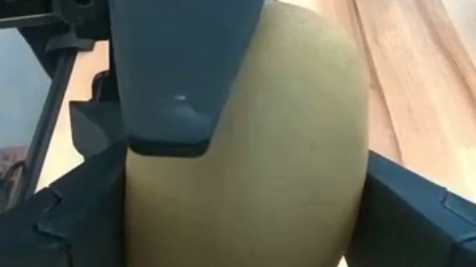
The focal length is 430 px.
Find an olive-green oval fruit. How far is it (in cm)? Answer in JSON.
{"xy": [240, 212], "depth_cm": 7.2}
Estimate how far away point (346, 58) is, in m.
0.079
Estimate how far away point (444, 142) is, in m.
0.375
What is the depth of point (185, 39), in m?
0.066
